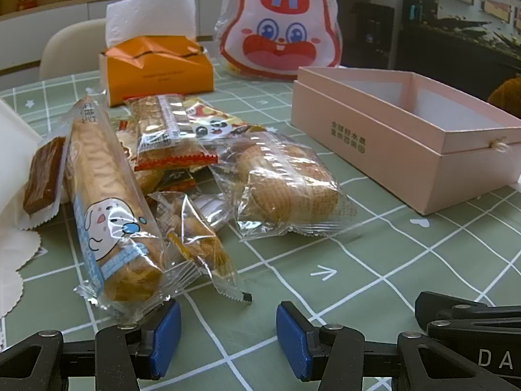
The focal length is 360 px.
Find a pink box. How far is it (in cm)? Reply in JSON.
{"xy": [433, 143], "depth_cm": 22.3}
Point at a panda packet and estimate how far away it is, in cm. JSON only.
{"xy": [185, 226], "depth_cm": 17.8}
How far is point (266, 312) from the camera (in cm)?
17.5
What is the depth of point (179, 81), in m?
0.474
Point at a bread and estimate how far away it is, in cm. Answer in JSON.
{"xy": [97, 176], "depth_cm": 18.5}
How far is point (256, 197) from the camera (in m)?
0.214
